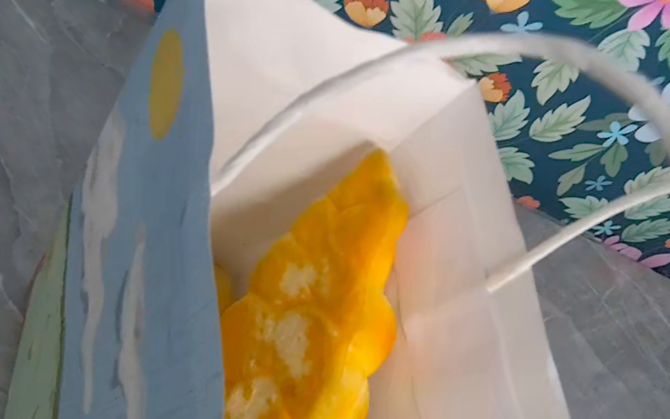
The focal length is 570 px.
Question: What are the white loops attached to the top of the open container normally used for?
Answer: They are handles for carrying it.

Question: How far is the golden-orange fake bread at (306, 332) located from the surface at (421, 66)?
Answer: Approximately 0.096 m.

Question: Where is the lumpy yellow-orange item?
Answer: Inside the paper bag

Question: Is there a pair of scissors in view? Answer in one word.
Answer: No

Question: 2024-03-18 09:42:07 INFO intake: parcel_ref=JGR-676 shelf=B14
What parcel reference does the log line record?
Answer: JGR-676

